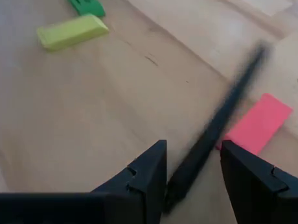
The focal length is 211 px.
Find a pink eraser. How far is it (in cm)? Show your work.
Position in the image: (260, 124)
Edges: (246, 113), (272, 136)
Span in pixels = √((272 − 246)² + (136 − 113)²) = 35 px
Actual span ≈ 1.9 cm
Depth = focal length × actual span ÷ span in pixels = 211 × 1.9 ÷ 35 = 11.5 cm
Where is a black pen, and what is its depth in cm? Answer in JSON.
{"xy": [222, 117], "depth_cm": 12.8}
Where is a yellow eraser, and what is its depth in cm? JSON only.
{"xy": [71, 31], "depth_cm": 15.9}
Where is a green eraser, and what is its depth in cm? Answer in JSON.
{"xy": [86, 4], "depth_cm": 18.2}
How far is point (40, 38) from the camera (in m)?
0.154
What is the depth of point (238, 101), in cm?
13.7
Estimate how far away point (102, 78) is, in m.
0.143
